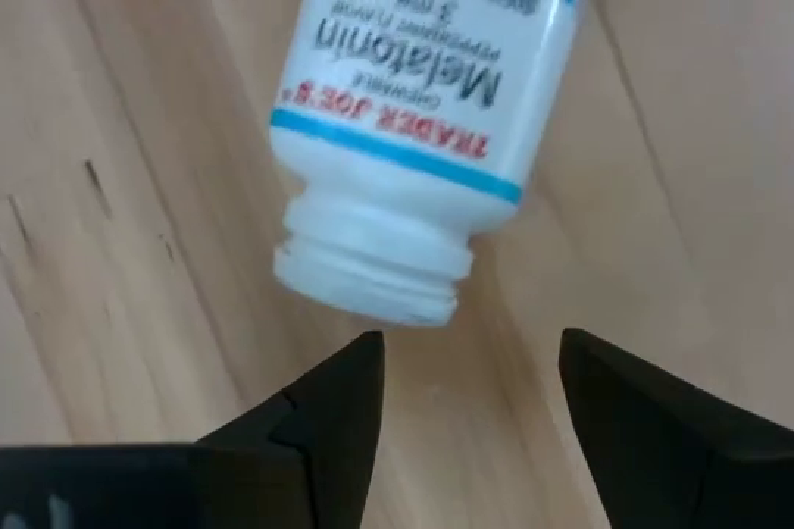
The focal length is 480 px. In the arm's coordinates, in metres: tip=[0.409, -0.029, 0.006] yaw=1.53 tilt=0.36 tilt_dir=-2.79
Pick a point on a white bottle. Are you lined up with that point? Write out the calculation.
White bottle: at (421, 78)
Where the gripper would land: (474, 344)
Gap right in the picture ≈ -0.007 m
Gap up in the picture ≈ 0.052 m
Picture right, in the arm's axes = (cos(yaw), sin(yaw)) = (cos(1.53), sin(1.53)) = (0.041, 0.999)
Picture up, in the arm's axes = (-sin(yaw), cos(yaw)) = (-0.999, 0.041)
Move = gap right × picture right + gap up × picture up = -0.007 × (0.041, 0.999) + 0.052 × (-0.999, 0.041) = (-0.052, -0.005) m
New position = tip + move = (0.409, -0.029) + (-0.052, -0.005) = (0.357, -0.034) m
Distance to move = √((-0.052)² + (-0.005)²) = 0.052 m
Lined up (within 0.02 m)? 0.052 ≥ 0.02, so no
